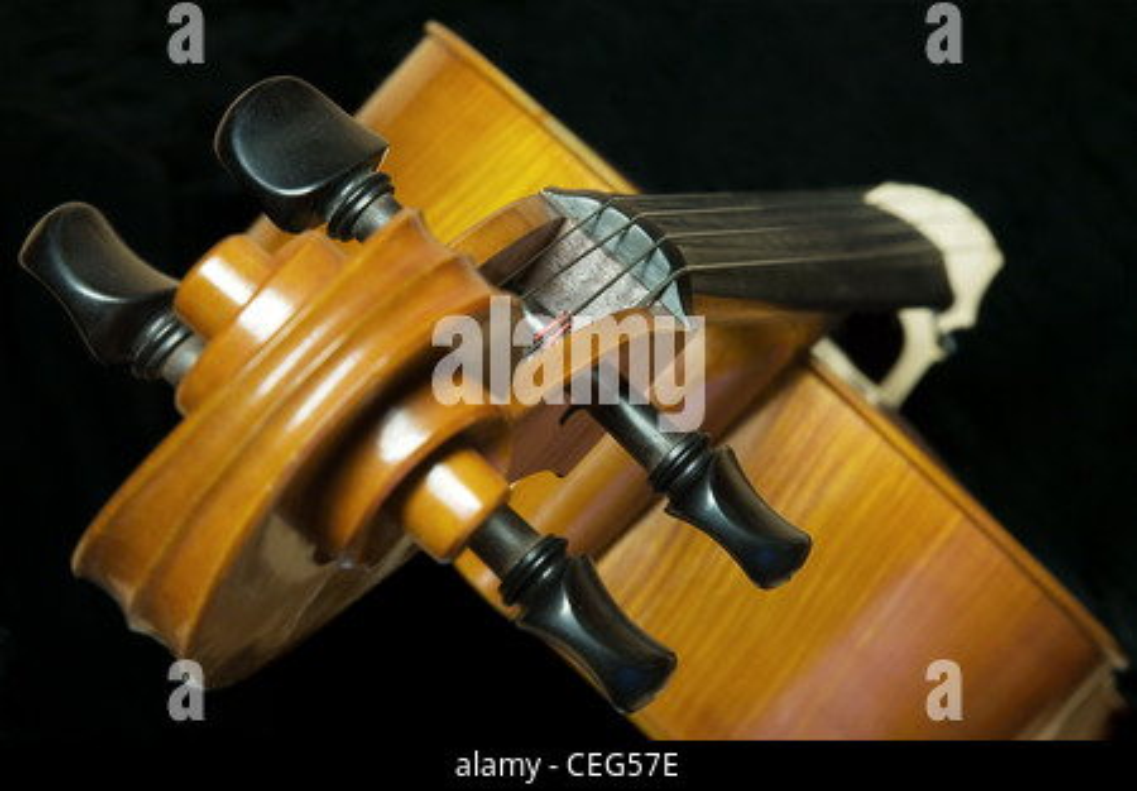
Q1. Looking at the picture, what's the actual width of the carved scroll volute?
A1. roughly 7.7 centimeters

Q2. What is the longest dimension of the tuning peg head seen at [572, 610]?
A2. roughly 6.2 centimeters

